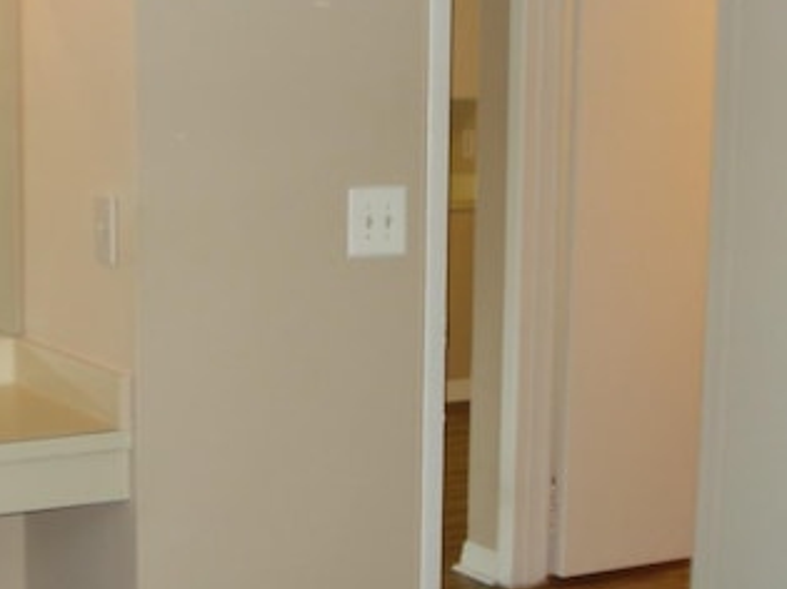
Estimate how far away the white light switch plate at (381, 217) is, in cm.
312.7
